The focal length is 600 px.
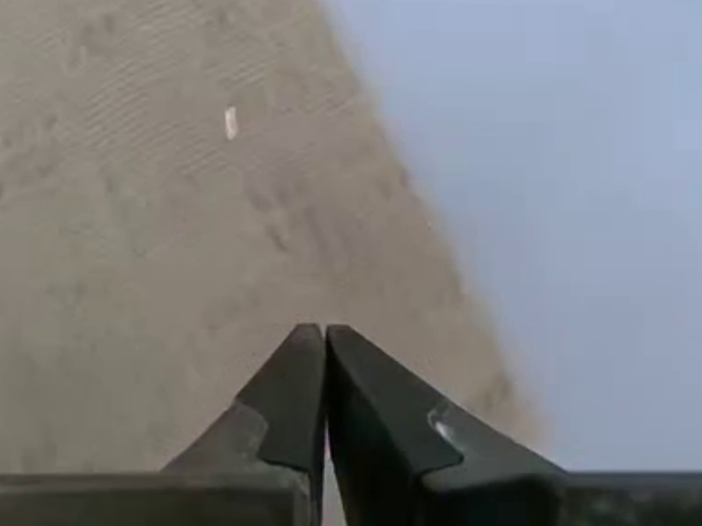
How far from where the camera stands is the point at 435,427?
69 mm

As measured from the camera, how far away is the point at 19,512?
33 millimetres

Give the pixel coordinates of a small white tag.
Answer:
(231, 123)

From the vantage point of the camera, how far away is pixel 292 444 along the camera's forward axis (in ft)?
0.209

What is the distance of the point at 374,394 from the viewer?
7.8cm

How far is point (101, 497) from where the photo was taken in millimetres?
34

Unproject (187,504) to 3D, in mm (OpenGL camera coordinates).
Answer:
(-10, -14, -34)

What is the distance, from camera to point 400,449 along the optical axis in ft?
0.213

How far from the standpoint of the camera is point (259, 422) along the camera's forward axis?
0.223 feet

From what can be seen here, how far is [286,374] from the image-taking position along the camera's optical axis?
0.273ft

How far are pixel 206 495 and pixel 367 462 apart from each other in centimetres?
4.5

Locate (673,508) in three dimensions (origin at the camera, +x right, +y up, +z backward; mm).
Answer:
(19, -15, -38)
